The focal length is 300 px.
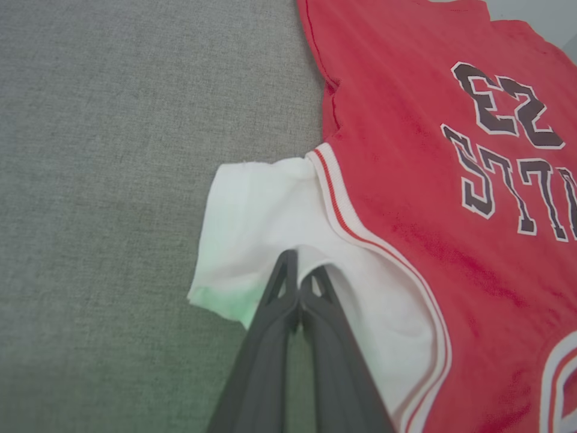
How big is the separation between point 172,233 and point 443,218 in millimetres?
139

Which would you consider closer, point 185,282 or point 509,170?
point 185,282

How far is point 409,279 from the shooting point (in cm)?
13.9

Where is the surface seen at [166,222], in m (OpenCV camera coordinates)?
(-0.056, 0.003, 0.137)

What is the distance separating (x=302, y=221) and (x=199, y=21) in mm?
161

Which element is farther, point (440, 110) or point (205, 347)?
point (440, 110)

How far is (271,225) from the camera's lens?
0.134 metres

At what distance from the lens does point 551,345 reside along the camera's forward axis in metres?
0.144

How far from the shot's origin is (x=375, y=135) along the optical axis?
17.0 cm

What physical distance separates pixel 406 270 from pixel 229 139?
11.3 cm

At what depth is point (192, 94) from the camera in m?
0.166

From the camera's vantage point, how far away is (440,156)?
174 millimetres

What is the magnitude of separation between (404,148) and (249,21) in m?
0.143

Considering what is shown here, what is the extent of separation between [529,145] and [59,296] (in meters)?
0.295

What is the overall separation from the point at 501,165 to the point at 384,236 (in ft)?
0.365

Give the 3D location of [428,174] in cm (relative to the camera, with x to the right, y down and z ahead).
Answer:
(8.2, -2.5, 16.7)

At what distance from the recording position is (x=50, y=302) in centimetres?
11.8

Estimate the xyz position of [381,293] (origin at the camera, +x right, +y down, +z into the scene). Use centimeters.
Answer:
(4.3, 3.5, 13.3)

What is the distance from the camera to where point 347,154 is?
6.27 inches

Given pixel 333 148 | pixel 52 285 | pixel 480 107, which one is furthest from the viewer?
pixel 480 107

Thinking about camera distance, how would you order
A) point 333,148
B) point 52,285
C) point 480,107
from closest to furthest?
point 52,285, point 333,148, point 480,107

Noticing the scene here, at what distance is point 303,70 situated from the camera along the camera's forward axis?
7.58 inches
